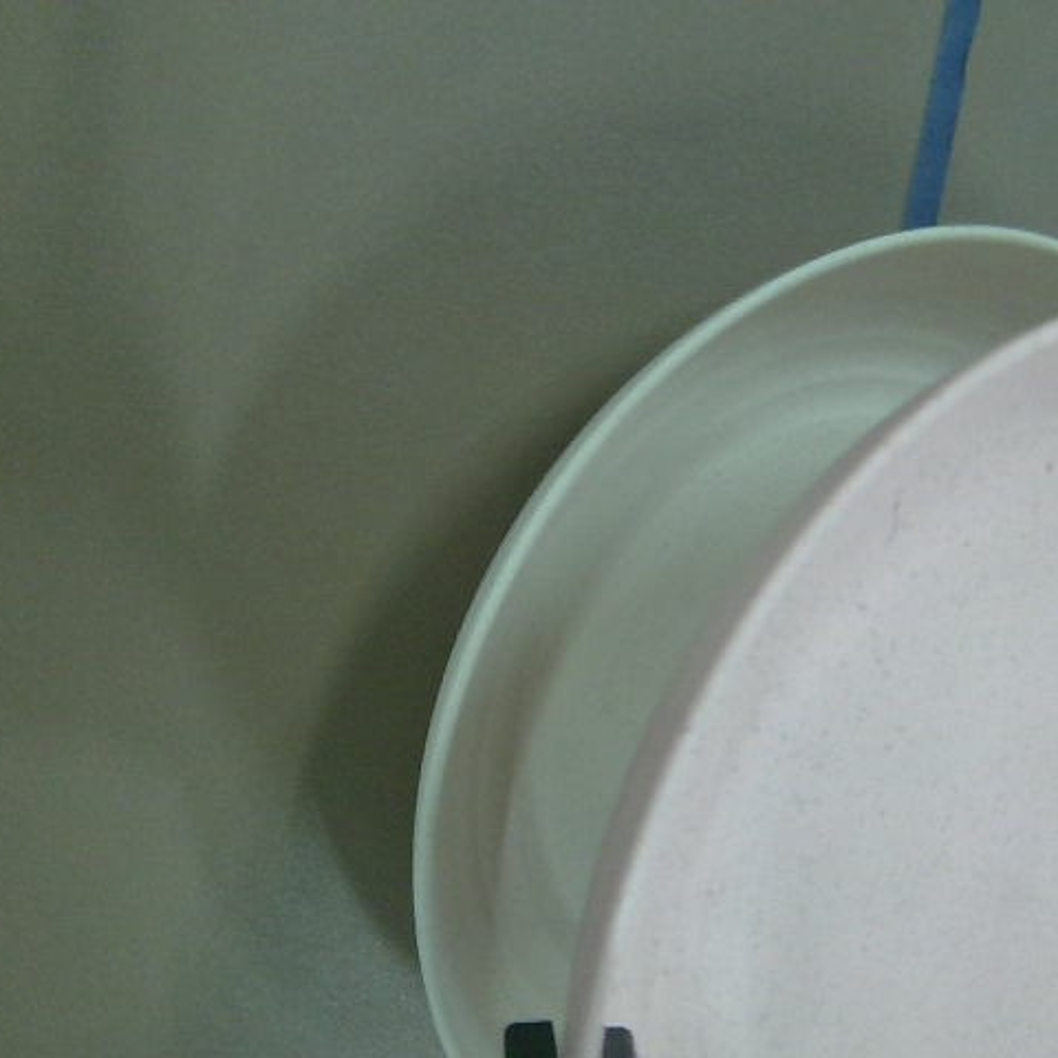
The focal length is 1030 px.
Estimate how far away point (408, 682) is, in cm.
20.2
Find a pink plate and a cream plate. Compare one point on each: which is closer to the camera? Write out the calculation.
Pink plate: pixel (959, 770), depth ≈ 18.3 cm
Cream plate: pixel (675, 576), depth ≈ 20.4 cm
Comparison: 18.3 < 20.4
Answer: pink plate
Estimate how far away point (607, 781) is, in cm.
21.0
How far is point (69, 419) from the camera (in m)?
0.166
